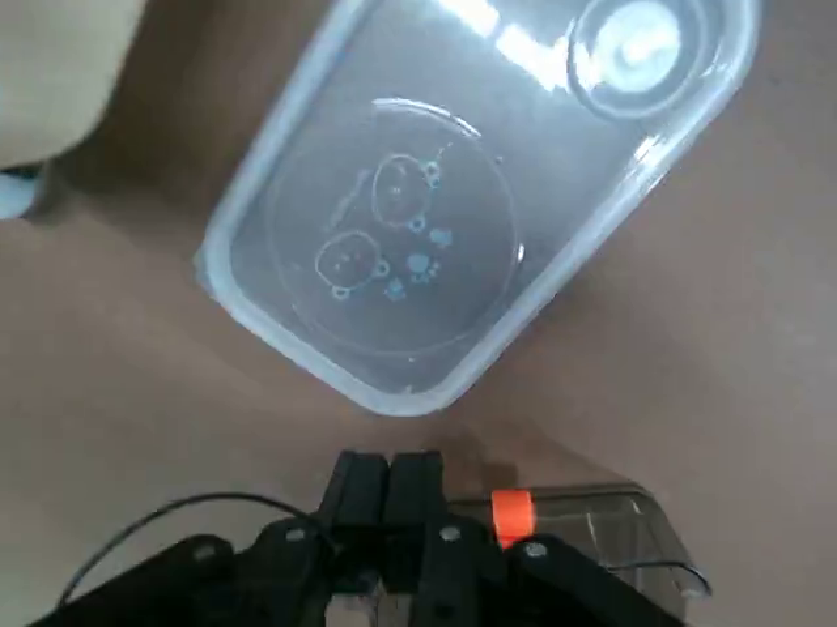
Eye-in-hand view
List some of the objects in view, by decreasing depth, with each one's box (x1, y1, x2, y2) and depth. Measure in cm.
light blue object: [384, 278, 407, 302]; 19.1 cm
light blue object: [407, 253, 430, 274]; 18.6 cm
light blue object: [429, 229, 454, 249]; 18.2 cm
clear plastic container: [199, 0, 760, 415]; 17.5 cm
light blue object: [0, 174, 39, 219]; 17.1 cm

